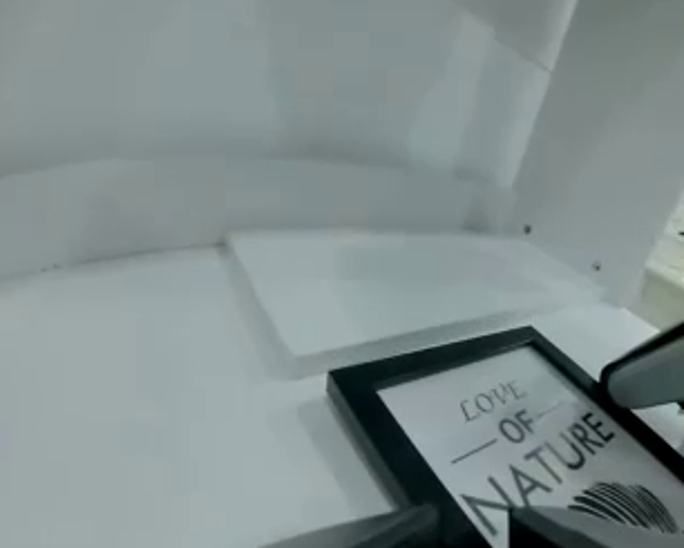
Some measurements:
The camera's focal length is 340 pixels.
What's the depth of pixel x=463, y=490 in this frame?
10.4 centimetres.
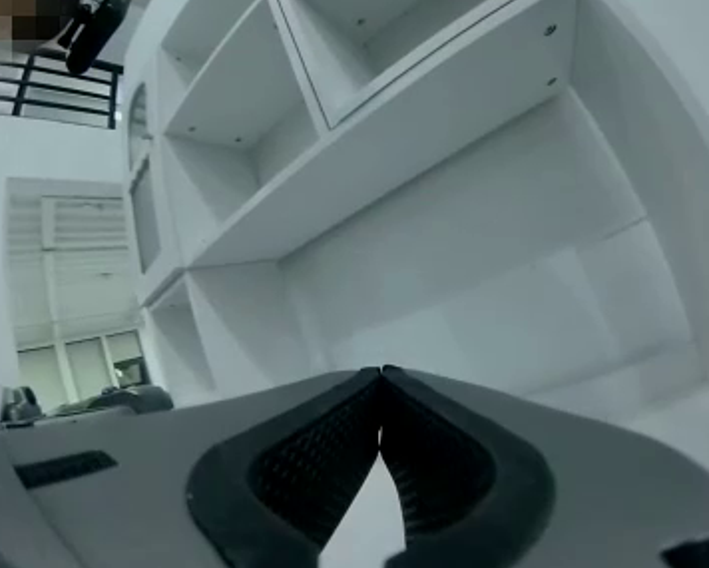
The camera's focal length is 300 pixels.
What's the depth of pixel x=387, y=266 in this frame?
58.7 centimetres.
